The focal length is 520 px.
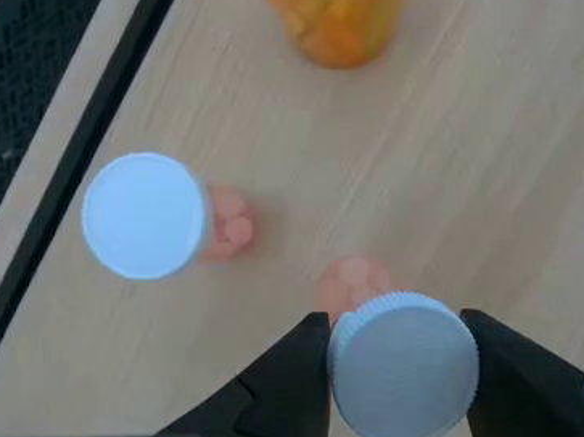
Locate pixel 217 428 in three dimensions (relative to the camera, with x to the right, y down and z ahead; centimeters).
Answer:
(-0.8, 2.4, 6.0)

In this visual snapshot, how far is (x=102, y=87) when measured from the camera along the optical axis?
0.673 ft

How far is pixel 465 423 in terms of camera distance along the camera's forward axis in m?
0.155

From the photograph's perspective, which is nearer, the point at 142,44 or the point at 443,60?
the point at 443,60

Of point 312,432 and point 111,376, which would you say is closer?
point 312,432

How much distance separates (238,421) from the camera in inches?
2.42

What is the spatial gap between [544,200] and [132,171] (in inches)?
4.71

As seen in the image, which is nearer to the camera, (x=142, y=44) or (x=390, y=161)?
(x=390, y=161)

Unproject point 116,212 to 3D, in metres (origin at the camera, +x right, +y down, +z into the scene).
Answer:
(-0.035, -0.001, 0.108)

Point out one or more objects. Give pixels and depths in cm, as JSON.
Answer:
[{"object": "pink bottle", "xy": [147, 216], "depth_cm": 10.7}]

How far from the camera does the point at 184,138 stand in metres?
0.171

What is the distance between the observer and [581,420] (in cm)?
5.7

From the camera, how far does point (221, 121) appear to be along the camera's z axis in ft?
0.556

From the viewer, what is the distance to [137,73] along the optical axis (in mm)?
175

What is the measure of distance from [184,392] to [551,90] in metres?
0.150

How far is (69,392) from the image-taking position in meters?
0.172

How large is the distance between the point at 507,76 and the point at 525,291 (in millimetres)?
67

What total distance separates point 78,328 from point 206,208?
0.296ft
